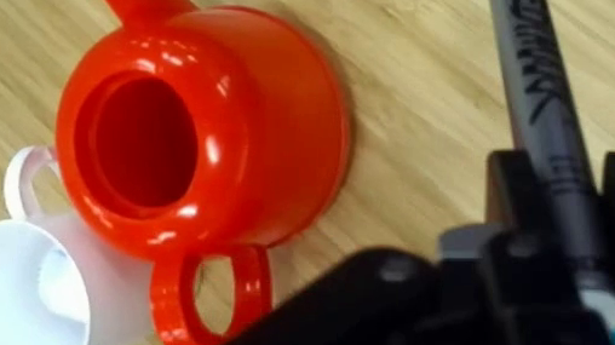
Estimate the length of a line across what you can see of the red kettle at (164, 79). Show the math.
Physical size ~ 10.8 cm
Edge pixels: (67, 81), (338, 78)
Size in pixels = sqrt((338 - 67)**2 + (81 - 78)**2) = 271 px
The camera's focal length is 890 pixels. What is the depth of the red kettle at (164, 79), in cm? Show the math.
Depth = focal length * physical size / size in pixels = 890 * 10.8 / 271 = 35.5 cm
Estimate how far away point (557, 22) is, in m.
0.361
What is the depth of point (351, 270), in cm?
12.0
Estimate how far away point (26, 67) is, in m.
0.461
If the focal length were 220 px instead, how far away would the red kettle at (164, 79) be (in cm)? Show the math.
Depth = focal length * physical size / size in pixels = 220 * 10.8 / 271 = 8.8 cm
